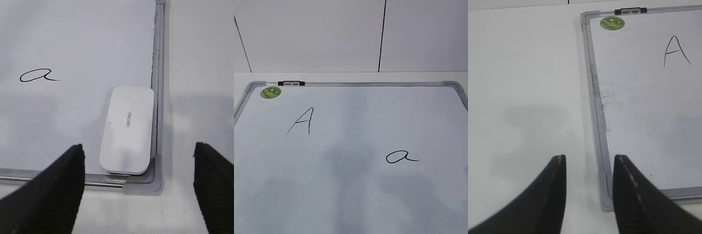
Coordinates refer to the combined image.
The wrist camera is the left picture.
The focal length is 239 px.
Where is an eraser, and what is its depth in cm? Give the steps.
Position in the image: (128, 128)
Opposite edges: (104, 128), (151, 132)
Span in the image = sqrt((151 - 104)^2 + (132 - 128)^2) = 47 px
Physical span ≈ 6.1 cm
Depth = focal length * physical span / span in the image = 239 * 6.1 / 47 = 31.0 cm
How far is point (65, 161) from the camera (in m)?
0.10
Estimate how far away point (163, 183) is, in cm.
30.9
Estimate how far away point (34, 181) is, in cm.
8.3
